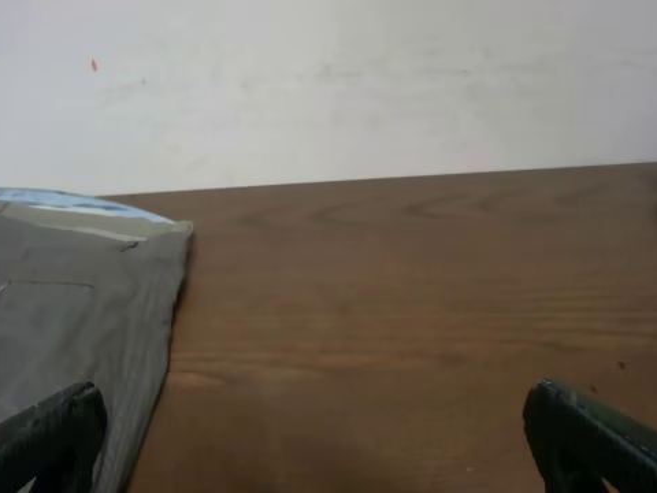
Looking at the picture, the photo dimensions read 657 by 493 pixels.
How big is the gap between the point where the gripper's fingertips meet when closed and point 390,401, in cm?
22.2

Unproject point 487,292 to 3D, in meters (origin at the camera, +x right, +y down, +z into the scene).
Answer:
(0.143, 0.041, 0.403)

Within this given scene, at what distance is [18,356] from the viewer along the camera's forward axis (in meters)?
0.28

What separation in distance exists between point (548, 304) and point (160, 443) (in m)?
0.32

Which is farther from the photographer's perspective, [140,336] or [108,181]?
[108,181]

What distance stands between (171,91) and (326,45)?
0.20 metres

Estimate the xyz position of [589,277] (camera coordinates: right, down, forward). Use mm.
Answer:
(245, 29, 422)

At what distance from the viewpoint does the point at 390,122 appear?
1.952 ft

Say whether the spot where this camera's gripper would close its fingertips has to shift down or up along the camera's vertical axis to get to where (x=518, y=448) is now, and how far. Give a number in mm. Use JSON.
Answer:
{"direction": "down", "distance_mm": 88}

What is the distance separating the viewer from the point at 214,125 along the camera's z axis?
1.864ft

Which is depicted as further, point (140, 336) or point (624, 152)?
point (624, 152)

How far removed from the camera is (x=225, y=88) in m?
0.55

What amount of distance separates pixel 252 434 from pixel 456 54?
1.647 ft

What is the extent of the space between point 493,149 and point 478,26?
166 mm

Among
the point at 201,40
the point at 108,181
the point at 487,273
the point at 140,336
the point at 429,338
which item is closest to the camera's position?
the point at 140,336

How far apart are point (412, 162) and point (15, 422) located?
1.972 feet

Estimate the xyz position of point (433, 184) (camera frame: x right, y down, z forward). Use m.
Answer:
(0.142, -0.085, 0.611)

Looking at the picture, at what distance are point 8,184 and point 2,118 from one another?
0.09 m

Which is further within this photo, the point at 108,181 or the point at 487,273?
the point at 108,181

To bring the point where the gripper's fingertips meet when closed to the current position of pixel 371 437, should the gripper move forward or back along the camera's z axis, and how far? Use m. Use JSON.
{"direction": "forward", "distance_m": 0.182}

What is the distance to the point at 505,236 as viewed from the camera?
49.1 centimetres

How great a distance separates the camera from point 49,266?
0.38 m

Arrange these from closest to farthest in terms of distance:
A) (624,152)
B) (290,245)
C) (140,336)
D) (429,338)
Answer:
(140,336) < (429,338) < (290,245) < (624,152)

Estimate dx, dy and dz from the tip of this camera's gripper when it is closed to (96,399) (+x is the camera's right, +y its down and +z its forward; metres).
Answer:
(-0.045, -0.002, -0.004)

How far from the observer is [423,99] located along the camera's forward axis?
22.99 inches

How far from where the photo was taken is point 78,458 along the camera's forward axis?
8.4cm

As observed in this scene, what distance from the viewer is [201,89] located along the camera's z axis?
0.55m
